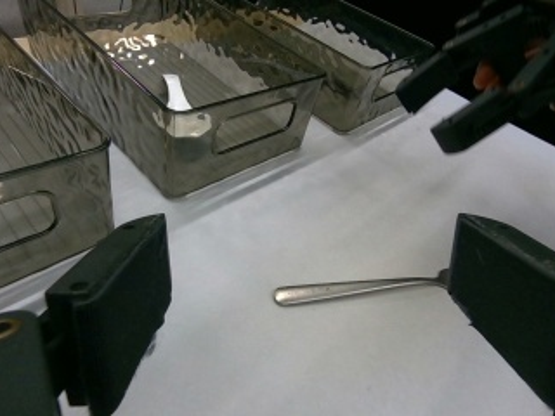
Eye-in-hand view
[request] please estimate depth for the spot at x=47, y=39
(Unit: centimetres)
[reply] 33.0
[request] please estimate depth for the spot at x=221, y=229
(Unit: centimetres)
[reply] 27.3
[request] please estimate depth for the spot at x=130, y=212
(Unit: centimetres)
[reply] 26.6
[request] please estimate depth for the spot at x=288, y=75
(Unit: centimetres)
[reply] 34.6
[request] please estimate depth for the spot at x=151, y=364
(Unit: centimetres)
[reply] 19.7
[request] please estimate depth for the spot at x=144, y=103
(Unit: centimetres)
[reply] 24.4
